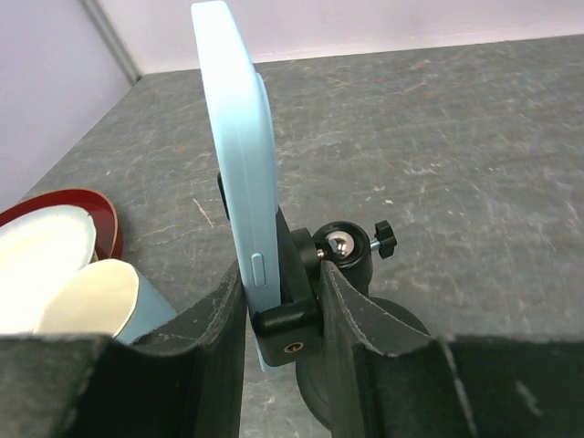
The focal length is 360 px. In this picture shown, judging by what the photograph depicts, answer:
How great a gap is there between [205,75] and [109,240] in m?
0.453

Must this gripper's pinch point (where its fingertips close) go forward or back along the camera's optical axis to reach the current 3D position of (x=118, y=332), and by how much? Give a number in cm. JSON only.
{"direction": "forward", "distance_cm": 8.6}

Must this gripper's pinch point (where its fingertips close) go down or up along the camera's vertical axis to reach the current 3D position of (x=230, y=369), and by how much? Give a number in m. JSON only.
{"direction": "down", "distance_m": 0.021}

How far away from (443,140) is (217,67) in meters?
0.421

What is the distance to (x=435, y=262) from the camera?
1.098 ft

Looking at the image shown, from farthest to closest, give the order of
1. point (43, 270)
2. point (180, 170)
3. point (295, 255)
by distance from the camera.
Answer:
point (180, 170), point (43, 270), point (295, 255)

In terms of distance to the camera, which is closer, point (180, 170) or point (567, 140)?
point (567, 140)

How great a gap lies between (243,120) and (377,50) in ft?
2.161

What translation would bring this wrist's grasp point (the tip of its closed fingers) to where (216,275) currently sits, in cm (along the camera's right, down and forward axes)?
(-7.8, 4.0, 24.1)

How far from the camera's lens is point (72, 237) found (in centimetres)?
40.3

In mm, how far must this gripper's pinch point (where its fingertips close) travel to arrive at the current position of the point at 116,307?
204

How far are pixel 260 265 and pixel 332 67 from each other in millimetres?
598

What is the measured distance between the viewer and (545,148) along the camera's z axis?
39.1 centimetres

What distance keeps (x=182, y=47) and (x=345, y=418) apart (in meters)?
0.854

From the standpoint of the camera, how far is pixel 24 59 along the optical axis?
0.656 m

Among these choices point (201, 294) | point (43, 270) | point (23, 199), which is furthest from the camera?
point (23, 199)

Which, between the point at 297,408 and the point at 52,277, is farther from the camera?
the point at 52,277

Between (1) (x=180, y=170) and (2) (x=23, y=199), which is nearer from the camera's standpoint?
(1) (x=180, y=170)

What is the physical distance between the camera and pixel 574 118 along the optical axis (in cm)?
40.9

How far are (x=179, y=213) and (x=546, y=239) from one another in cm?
40.9

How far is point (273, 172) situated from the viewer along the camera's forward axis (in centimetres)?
8.6

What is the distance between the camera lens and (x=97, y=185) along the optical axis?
1.863 ft

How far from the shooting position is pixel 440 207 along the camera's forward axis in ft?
1.229

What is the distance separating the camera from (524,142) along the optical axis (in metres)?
0.404

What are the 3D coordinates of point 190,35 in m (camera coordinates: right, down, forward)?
(-0.213, -0.393, 0.753)

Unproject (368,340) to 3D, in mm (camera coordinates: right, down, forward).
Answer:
(16, 24, 72)

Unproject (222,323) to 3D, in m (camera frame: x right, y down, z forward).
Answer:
(-0.017, 0.025, 0.087)
